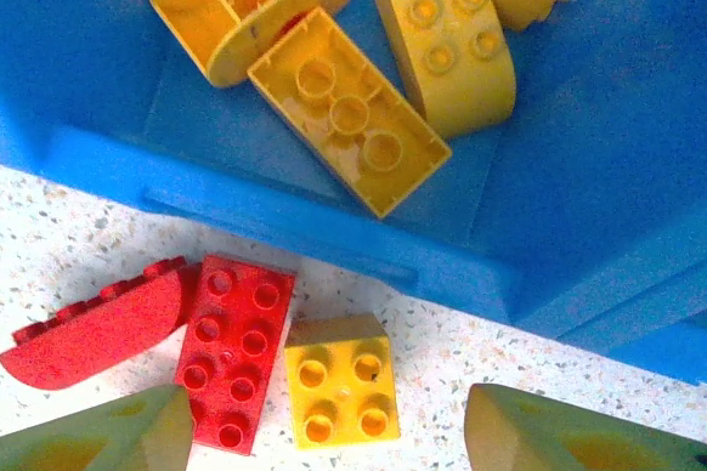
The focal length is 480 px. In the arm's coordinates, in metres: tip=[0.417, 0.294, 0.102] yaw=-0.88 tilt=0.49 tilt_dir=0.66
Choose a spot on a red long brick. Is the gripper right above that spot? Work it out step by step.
Red long brick: at (233, 350)
Where the gripper would land: (324, 356)
Gap right in the picture ≈ -0.030 m
Gap up in the picture ≈ -0.002 m
Picture right, in the arm's axes = (cos(yaw), sin(yaw)) = (cos(-0.88), sin(-0.88)) = (0.637, -0.771)
Picture up, in the arm's axes = (-sin(yaw), cos(yaw)) = (0.771, 0.637)
Move = gap right · picture right + gap up · picture up = -0.030 · (0.637, -0.771) + (-0.002) · (0.771, 0.637) = (-0.021, 0.022) m
New position = tip + move = (0.417, 0.294) + (-0.021, 0.022) = (0.396, 0.316) m
Distance to move = √((-0.021)² + 0.022²) = 0.030 m
Lined up (within 0.02 m)? 0.030 ≥ 0.02, so no
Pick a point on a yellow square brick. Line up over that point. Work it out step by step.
Yellow square brick: at (340, 380)
Where the gripper would land: (324, 356)
Gap right in the picture ≈ 0.004 m
Gap up in the picture ≈ -0.007 m
Picture right, in the arm's axes = (cos(yaw), sin(yaw)) = (cos(-0.88), sin(-0.88)) = (0.637, -0.771)
Picture up, in the arm's axes = (-sin(yaw), cos(yaw)) = (0.771, 0.637)
Move = gap right · picture right + gap up · picture up = 0.004 · (0.637, -0.771) + (-0.007) · (0.771, 0.637) = (-0.003, -0.008) m
New position = tip + move = (0.417, 0.294) + (-0.003, -0.008) = (0.414, 0.286) m
Distance to move = √((-0.003)² + (-0.008)²) = 0.009 m
Already lined up (within 0.02 m)? 0.009 < 0.02, so yes
